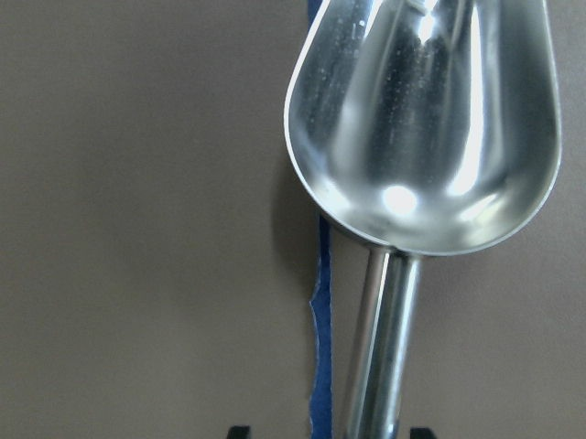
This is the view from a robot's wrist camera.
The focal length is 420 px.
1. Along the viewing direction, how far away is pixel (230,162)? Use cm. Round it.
19 cm
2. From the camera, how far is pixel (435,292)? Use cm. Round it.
19 cm
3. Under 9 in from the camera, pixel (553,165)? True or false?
true
